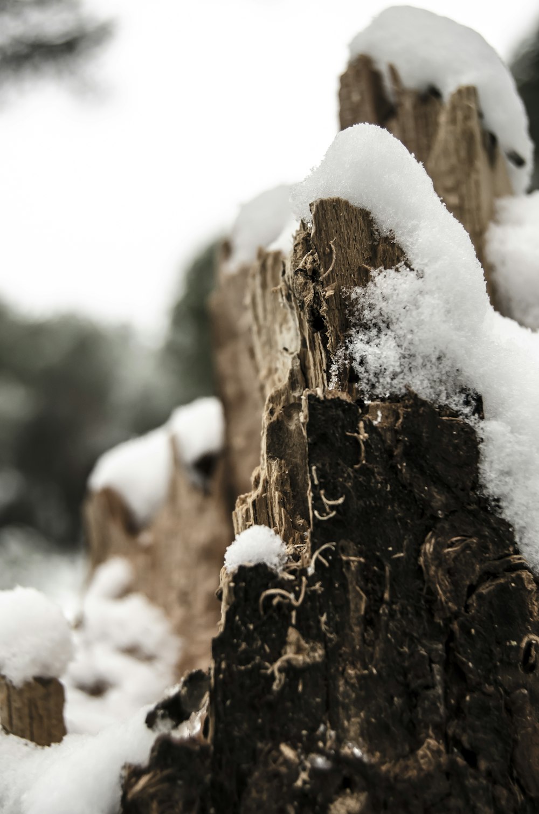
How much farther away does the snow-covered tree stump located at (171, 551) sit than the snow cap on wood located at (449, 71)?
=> The difference in camera distance, the snow-covered tree stump located at (171, 551) minus the snow cap on wood located at (449, 71), is 6.7 inches.
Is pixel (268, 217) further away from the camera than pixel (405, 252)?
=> yes
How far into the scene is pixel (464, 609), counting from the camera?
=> The estimated depth of pixel (464, 609) from the camera is 9.8 inches.
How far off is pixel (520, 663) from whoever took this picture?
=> The distance between the lens and pixel (520, 663) is 9.7 inches.
